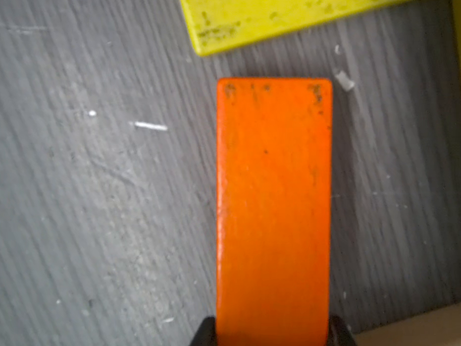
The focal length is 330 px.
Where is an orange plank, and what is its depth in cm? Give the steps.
Pixel: (251, 235)
Opposite edges: (217, 257), (328, 258)
Span in the image = sqrt((328 - 217)^2 + (258 - 257)^2) = 111 px
Real span: about 2.7 cm
Distance from the camera = focal length * real span / span in the image = 330 * 2.7 / 111 = 8.0 cm
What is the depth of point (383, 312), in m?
0.110
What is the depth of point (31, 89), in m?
0.092
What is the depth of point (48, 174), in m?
0.097
